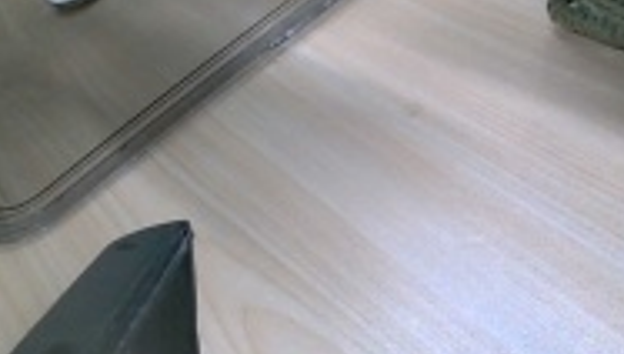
the point at x=255, y=165 camera depth: 24.0cm
the point at x=78, y=202 distance from viewpoint: 26.3cm
estimated depth of the point at x=455, y=145: 21.1cm
distance camera to the point at x=562, y=15: 22.1cm
